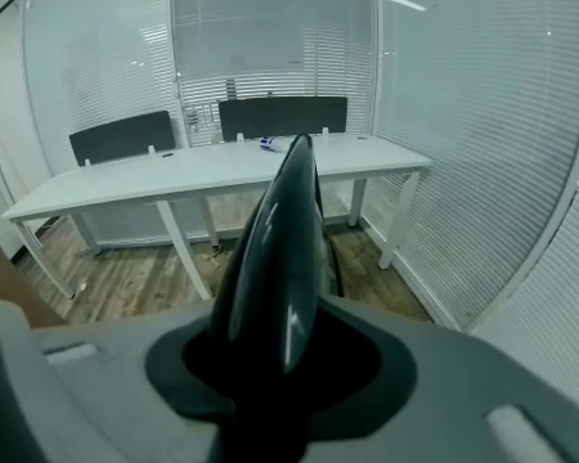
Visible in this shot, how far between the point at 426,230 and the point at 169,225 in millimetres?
1282

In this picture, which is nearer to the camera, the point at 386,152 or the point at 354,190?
the point at 386,152

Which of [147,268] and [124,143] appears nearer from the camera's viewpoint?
[124,143]

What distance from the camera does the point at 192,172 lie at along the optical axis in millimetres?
710

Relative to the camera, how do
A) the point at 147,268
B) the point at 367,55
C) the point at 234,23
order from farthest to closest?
the point at 147,268 → the point at 367,55 → the point at 234,23

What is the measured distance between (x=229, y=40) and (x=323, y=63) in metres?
0.579

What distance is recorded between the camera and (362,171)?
736 millimetres

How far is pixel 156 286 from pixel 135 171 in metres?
0.790

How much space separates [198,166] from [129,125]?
0.678 m

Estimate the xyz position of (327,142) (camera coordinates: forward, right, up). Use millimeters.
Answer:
(1019, 222, 508)

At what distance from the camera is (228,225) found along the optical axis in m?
1.504

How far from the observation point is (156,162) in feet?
2.783

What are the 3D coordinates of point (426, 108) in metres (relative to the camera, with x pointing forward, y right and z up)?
(0.734, 0.705, 0.592)

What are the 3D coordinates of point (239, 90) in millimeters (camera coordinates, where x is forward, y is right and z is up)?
(918, -291, 809)

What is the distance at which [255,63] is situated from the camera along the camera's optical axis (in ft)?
2.749

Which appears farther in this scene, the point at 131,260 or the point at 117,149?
the point at 131,260

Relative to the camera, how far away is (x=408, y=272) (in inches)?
44.59

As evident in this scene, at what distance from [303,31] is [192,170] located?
1024mm

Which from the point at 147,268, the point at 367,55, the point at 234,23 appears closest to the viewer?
the point at 234,23

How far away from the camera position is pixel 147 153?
0.987 metres

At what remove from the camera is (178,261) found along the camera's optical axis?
4.412 feet

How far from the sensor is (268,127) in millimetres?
1054

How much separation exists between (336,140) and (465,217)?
790mm
